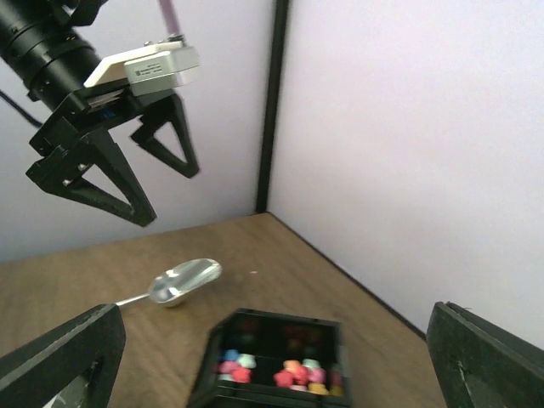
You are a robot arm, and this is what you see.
Looking at this photo, what's the depth of the point at column 429, row 146? Tell me briefly.
Looks like 0.507 m.

Which one is deeper in the image, the point at column 49, row 325 or the point at column 490, row 334? Answer in a sentence.
My answer is the point at column 49, row 325.

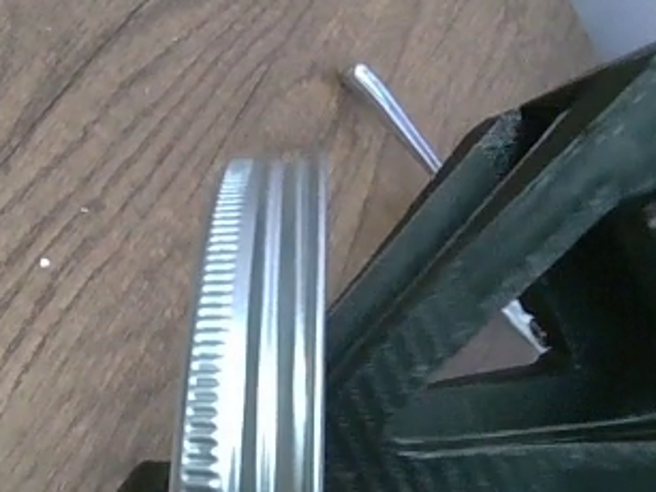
Looking at this photo, what's the depth of the point at column 372, row 356? Tell me briefly.
Looks like 0.123 m.

Which one is deeper in the image, the point at column 229, row 229 or the point at column 642, row 112? Answer in a sentence.
My answer is the point at column 642, row 112.

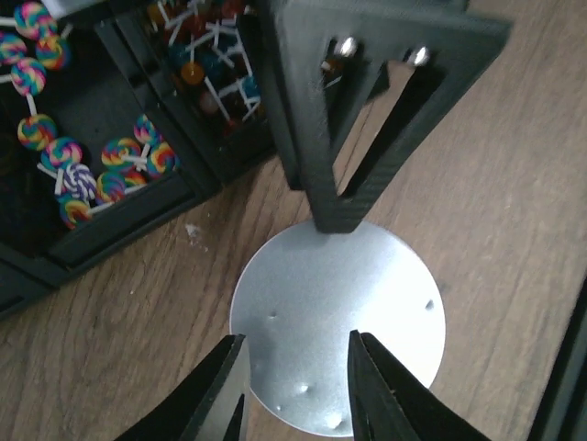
Looking at this photo, what's the depth of the point at column 529, row 404? Tell me briefly.
Looks like 0.238 m.

Which one is deeper in the image, the point at column 193, row 375 or the point at column 60, row 414? Answer in a sentence.
My answer is the point at column 60, row 414.

